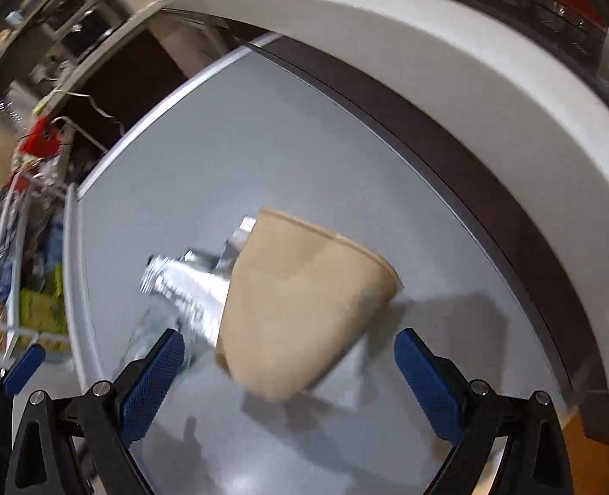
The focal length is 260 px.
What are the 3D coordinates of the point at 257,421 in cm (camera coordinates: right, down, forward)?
(-2.9, 11.4, 14.4)

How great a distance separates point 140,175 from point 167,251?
12.7 centimetres

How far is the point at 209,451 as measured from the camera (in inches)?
5.58

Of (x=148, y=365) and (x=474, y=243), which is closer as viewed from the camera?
(x=148, y=365)

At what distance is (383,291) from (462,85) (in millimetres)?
97

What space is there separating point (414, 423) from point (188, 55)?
138.0 centimetres

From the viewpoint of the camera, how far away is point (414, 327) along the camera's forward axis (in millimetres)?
140

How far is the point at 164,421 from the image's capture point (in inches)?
6.21

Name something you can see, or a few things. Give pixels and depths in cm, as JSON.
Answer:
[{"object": "paper cup", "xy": [299, 307], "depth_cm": 11.7}]

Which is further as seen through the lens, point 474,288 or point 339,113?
point 339,113

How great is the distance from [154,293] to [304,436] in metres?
0.15

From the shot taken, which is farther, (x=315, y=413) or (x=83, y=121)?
(x=83, y=121)

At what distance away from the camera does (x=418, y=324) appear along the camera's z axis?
0.460ft

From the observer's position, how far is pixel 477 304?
0.435 ft

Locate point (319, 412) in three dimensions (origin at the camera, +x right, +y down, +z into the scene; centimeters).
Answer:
(1.0, 9.9, 13.7)

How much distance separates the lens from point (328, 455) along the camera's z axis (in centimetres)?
12.5

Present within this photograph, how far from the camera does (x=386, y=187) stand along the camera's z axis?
0.17 metres

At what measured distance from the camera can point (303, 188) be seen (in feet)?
0.63
